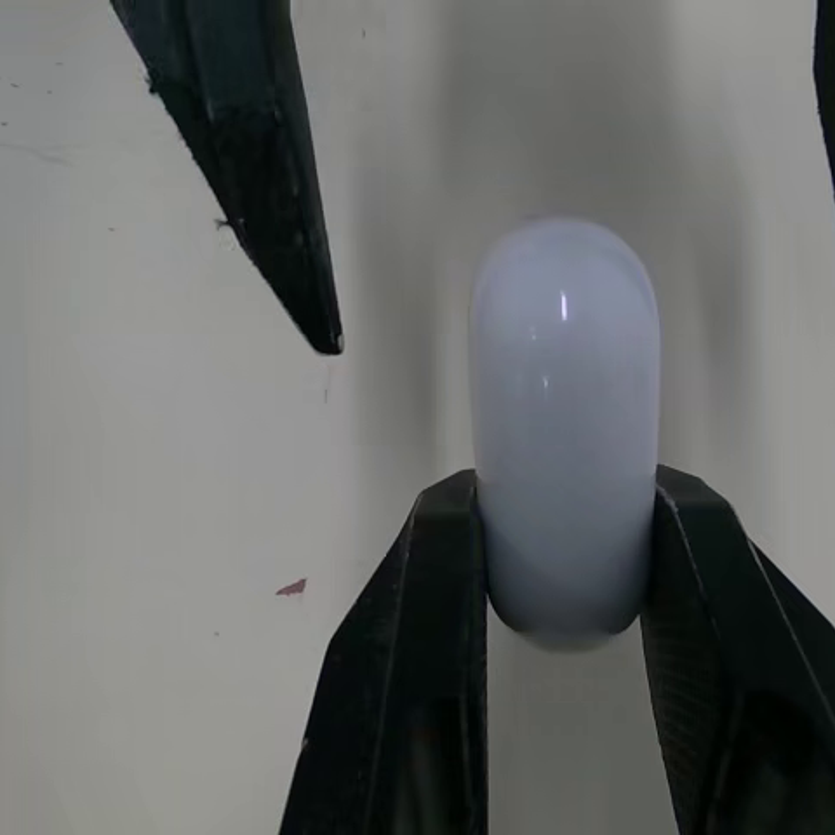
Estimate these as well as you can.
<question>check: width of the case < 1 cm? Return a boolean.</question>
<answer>false</answer>
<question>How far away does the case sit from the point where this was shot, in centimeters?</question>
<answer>6.9</answer>
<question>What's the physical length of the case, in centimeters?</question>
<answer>4.9</answer>
